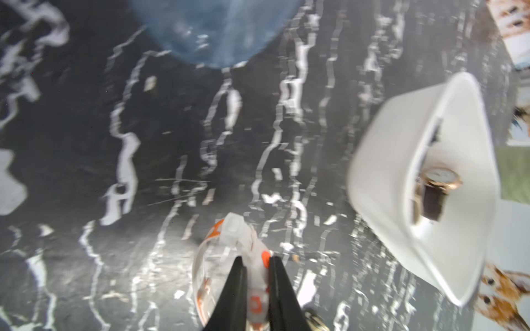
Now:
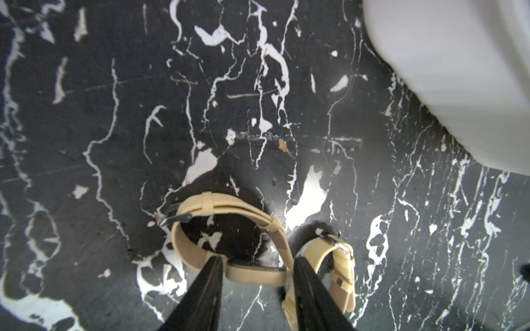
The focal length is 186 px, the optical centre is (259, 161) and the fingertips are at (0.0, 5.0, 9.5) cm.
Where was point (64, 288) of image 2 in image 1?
out of view
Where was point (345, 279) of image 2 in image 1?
out of view
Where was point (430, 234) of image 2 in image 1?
[373, 313]
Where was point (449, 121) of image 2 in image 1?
[382, 239]
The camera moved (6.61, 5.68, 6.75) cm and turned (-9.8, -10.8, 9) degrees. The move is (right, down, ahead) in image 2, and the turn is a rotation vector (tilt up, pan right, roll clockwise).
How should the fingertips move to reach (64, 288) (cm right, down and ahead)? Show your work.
Match in image 1: out of view, so can't triangulate
Estimated depth: about 8.9 cm
Right of the camera: about -9.4 cm
Down from the camera: about 5.8 cm
From the fingertips = (right, down, depth) - fingertips = (-9.4, 5.8, 8.9) - (0.0, 5.0, 9.5) = (-9.4, 0.8, -0.6) cm
Between the fingers? no
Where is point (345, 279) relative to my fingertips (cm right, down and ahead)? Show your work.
Match in image 1: out of view, so can't triangulate
Estimated depth: about 12.7 cm
Right of the camera: about 5.9 cm
Down from the camera: about 7.6 cm
From the fingertips = (right, down, depth) - fingertips = (5.9, 7.6, 12.7) - (0.0, 5.0, 9.5) = (5.9, 2.6, 3.2) cm
Between the fingers? no
